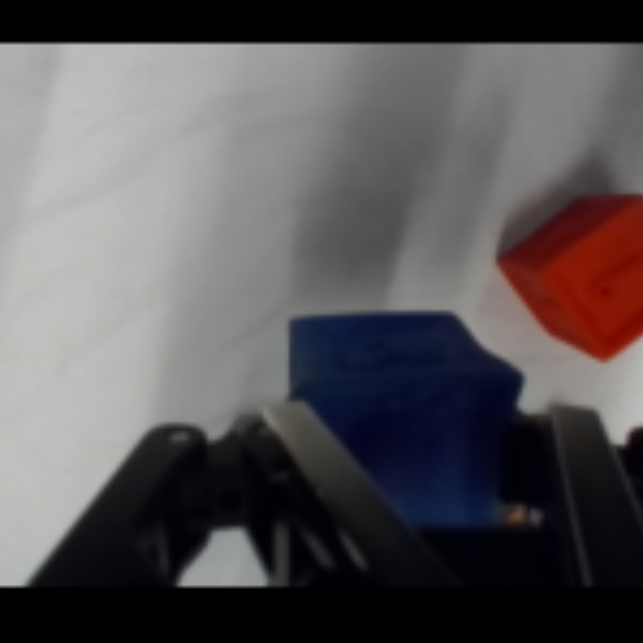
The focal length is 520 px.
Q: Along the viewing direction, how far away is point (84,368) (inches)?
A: That's 11 inches.
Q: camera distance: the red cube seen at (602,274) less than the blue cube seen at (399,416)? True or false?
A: False
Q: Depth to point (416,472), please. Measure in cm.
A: The depth is 13 centimetres.
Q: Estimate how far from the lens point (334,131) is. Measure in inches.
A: 11 inches.
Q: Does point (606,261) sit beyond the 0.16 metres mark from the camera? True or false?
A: True
